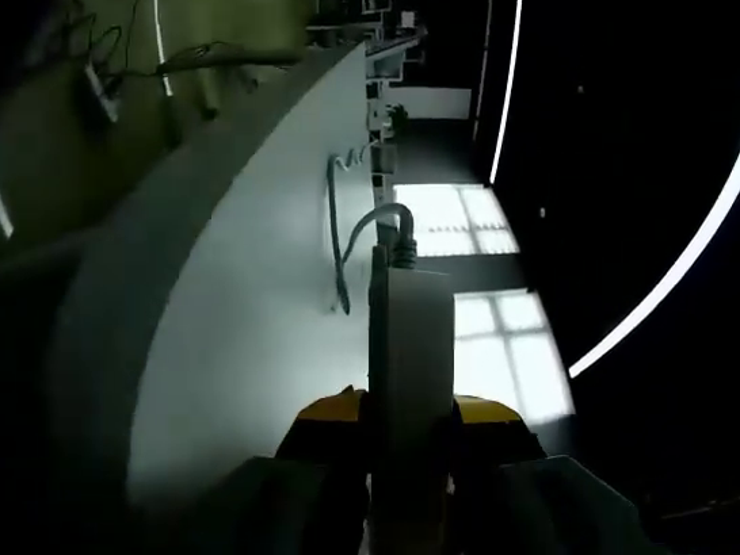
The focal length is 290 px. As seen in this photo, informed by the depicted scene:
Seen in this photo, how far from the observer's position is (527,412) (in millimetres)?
2295

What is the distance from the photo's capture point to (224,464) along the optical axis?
103 millimetres

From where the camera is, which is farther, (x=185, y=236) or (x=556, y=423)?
(x=556, y=423)

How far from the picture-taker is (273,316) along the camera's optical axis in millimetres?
197

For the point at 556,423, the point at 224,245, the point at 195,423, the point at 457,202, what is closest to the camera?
the point at 195,423

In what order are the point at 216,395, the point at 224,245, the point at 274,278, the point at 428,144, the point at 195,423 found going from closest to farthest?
the point at 195,423, the point at 216,395, the point at 224,245, the point at 274,278, the point at 428,144

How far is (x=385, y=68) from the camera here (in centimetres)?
226.1

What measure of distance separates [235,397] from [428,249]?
380.4 cm

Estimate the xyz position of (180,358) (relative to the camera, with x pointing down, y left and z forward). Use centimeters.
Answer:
(3.3, 7.7, 9.3)

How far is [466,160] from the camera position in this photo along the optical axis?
5.19 metres

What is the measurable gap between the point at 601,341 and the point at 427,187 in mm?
3659

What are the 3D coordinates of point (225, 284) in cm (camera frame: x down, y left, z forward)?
(0.5, 7.5, 13.4)

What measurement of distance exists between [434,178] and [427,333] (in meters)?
5.19

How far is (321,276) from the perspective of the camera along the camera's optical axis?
1.175 ft

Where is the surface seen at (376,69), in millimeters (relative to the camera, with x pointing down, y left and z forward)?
(-2044, 3, 2276)

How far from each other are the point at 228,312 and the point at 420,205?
448.6 centimetres

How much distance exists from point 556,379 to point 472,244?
7.122 ft

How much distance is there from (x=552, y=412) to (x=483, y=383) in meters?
0.84

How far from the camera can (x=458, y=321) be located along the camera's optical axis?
3052 millimetres

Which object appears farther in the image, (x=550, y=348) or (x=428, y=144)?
(x=428, y=144)

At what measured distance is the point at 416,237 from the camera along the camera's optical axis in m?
3.96

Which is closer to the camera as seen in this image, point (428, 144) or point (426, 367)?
point (426, 367)

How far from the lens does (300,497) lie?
0.07m
